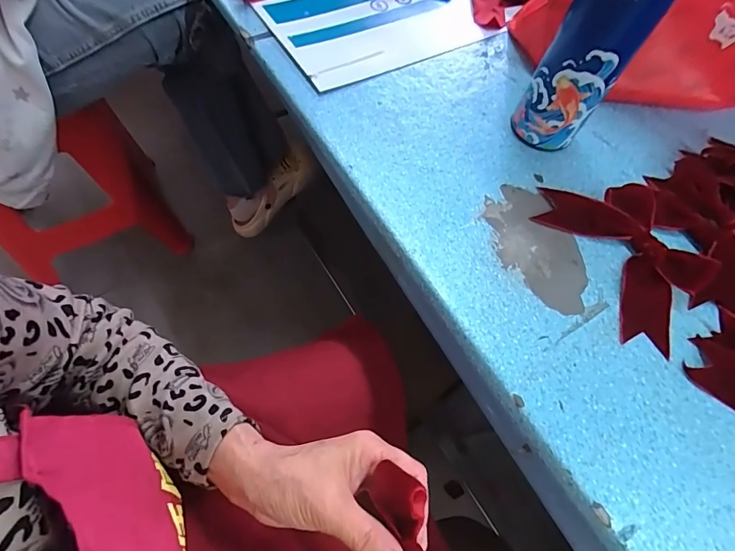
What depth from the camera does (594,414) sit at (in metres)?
0.30

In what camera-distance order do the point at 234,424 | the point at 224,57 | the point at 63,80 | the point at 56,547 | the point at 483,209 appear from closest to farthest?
the point at 56,547
the point at 234,424
the point at 483,209
the point at 63,80
the point at 224,57

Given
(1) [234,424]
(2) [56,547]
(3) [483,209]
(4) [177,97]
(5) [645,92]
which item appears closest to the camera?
(2) [56,547]

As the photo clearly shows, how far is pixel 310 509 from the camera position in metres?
0.24

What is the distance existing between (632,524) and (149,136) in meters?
1.16

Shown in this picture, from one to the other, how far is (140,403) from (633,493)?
349 millimetres

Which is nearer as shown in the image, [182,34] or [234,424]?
[234,424]

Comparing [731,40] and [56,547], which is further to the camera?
[731,40]

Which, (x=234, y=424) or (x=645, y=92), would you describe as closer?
(x=234, y=424)

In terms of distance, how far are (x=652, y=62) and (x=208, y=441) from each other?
53.2 centimetres

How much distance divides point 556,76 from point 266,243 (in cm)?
101.3

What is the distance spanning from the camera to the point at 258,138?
3.424 ft

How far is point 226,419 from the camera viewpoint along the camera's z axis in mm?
282

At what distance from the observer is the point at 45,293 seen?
0.30 m

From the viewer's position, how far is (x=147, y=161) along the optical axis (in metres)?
1.09

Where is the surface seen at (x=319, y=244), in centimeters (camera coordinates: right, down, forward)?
(-15.0, -9.5, 128.2)

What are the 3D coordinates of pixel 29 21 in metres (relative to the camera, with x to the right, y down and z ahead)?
(-0.404, -0.302, 0.495)

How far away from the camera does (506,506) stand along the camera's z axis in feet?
2.86

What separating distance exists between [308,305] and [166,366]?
1.08 m

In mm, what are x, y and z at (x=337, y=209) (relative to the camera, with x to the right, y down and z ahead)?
(-88, -191, 1197)

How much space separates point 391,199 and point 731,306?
0.29 m

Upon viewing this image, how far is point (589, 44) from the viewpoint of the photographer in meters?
0.32

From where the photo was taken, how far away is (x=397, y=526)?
243mm
